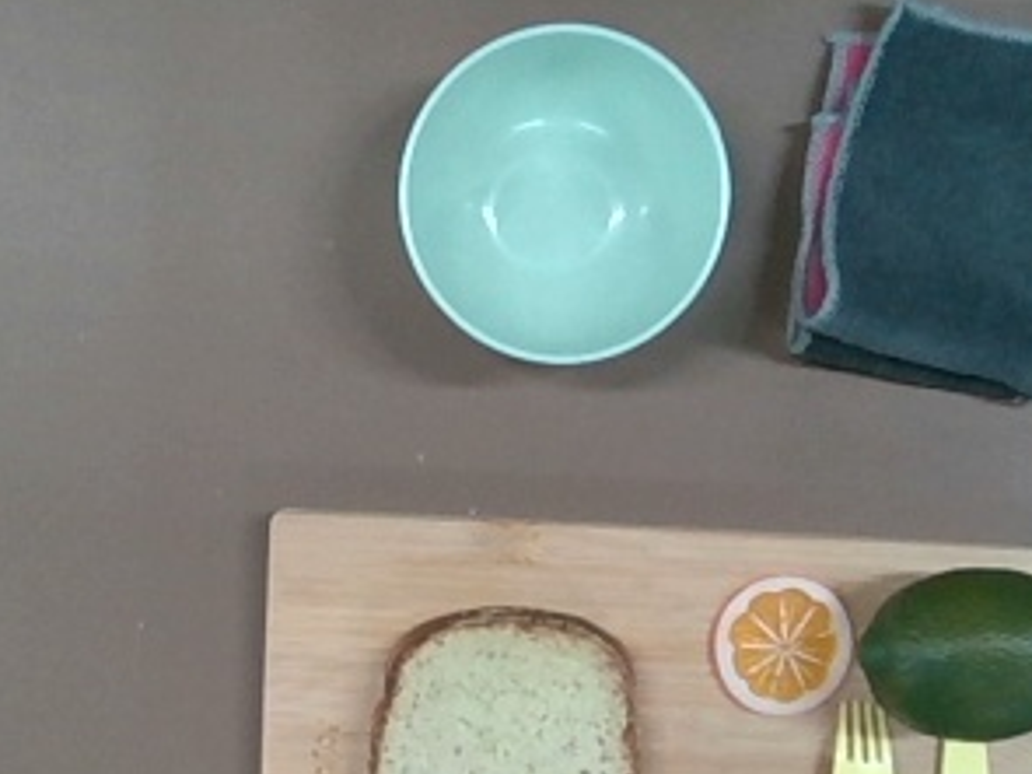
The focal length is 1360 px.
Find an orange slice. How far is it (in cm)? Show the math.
Location: (781, 646)
Endpoints: (781, 576), (781, 712)
Size in pixels = 712 - 576 = 136 px
True size ≈ 5.6 cm
Depth = focal length · true size / size in pixels = 1360 · 5.6 / 136 = 56.0 cm
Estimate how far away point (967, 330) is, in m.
0.523
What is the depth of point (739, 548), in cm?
54.7
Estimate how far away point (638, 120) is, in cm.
50.5
